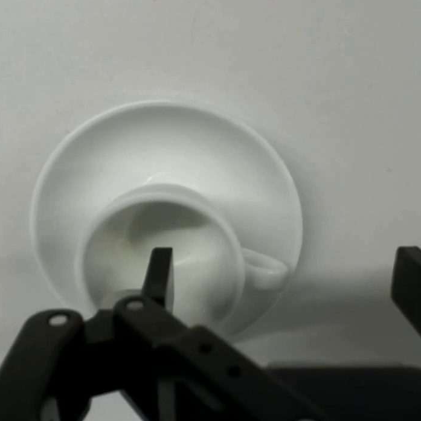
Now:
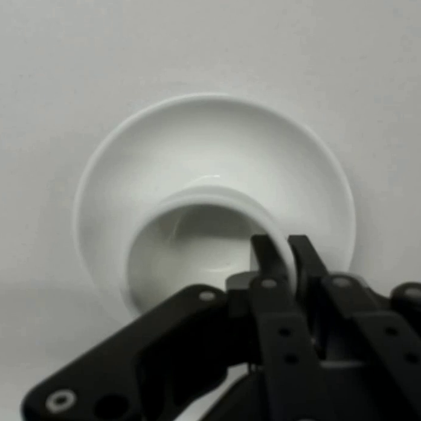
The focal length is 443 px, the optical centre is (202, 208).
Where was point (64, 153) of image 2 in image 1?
[13, 183]
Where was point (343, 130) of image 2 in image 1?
[274, 115]
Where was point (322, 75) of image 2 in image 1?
[244, 66]
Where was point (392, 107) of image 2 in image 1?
[317, 85]
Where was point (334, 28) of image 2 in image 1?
[246, 18]
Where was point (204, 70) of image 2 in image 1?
[129, 80]
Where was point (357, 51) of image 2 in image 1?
[272, 37]
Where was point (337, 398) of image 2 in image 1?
on the gripper
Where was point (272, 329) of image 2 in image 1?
on the gripper
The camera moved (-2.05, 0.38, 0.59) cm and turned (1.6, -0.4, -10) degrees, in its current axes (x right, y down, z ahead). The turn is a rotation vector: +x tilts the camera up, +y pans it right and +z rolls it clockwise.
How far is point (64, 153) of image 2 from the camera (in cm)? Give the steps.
In image 1: (13, 183)
Lens distortion: small
Corrected for the turn = (13, 183) rotated by (-1.6, 0.4, 10) degrees = (23, 163)
Shift in x = 23 - 64 = -41 px
Pixels from centre = 23 - 202 = -179 px
Depth = (focal length * move right - pixels from centre * move ahead) / shift = (443 * (-2.05) - (-179) * 0.59) / (-41) = (-908.15 - (-105.61)) / (-41) = -802.54 / (-41) = 19.6 cm
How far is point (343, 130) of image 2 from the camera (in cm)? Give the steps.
In image 1: (274, 115)
Lens distortion: small
Corrected for the turn = (274, 115) rotated by (-1.6, 0.4, 10) degrees = (291, 142)
Shift in x = 291 - 343 = -52 px
Pixels from centre = 291 - 202 = 89 px
Depth = (focal length * move right - pixels from centre * move ahead) / shift = (443 * (-2.05) - 89 * 0.59) / (-52) = (-908.15 - 52.51) / (-52) = -960.66 / (-52) = 18.5 cm
